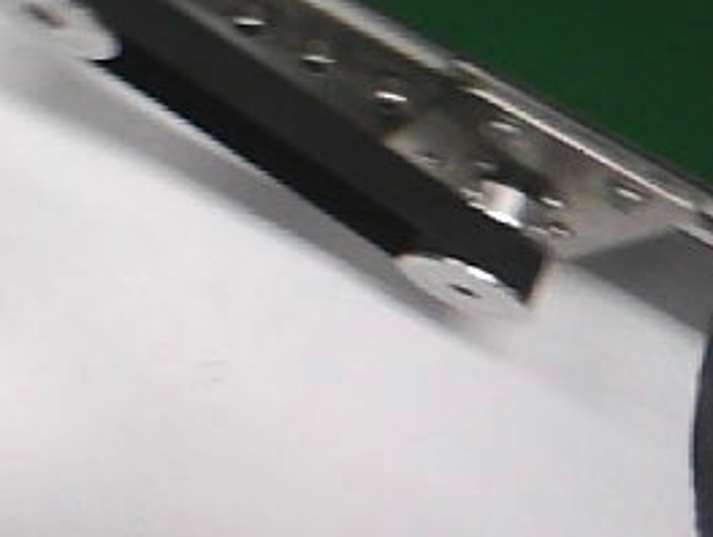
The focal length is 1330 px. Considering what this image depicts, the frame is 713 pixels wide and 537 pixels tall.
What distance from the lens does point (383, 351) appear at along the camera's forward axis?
0.299 metres

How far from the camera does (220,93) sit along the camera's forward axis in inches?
9.30

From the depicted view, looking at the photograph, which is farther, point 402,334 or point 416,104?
point 402,334

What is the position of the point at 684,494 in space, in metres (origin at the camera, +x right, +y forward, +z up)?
(0.072, 0.312, -0.050)

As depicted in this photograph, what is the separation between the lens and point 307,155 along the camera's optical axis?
0.249 metres

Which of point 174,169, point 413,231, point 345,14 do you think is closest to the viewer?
point 345,14

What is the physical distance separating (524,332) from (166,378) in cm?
8.2

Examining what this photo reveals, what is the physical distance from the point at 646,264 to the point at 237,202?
88 millimetres

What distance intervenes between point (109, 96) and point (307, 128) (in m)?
0.066

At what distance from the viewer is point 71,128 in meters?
0.288

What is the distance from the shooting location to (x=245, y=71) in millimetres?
237

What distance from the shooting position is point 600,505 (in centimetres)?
30.6

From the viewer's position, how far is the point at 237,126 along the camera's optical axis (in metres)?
0.251

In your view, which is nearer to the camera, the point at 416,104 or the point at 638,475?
the point at 416,104

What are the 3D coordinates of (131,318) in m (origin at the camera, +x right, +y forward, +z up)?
(-0.048, 0.286, -0.011)

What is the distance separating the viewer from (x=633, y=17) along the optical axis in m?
0.247

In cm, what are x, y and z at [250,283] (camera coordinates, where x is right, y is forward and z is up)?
(-2.3, 29.4, -0.3)

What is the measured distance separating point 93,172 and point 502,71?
0.098m

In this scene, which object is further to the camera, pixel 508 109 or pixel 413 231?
pixel 413 231

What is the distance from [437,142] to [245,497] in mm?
87

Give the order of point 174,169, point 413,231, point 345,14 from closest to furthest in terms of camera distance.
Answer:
point 345,14
point 413,231
point 174,169

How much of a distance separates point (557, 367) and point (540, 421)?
13mm

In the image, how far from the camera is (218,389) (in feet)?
0.947
